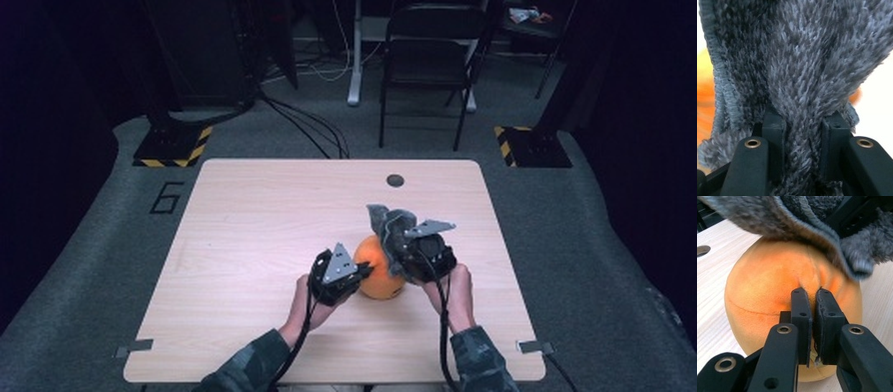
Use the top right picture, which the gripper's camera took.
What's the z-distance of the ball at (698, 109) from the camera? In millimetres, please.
about 179 millimetres
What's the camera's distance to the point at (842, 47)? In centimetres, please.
about 7.2 centimetres
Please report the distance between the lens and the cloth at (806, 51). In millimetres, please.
about 74 millimetres
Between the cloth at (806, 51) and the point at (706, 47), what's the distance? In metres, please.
about 0.236 metres
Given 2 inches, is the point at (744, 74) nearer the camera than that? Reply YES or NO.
NO
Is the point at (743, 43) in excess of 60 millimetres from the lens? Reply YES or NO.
YES
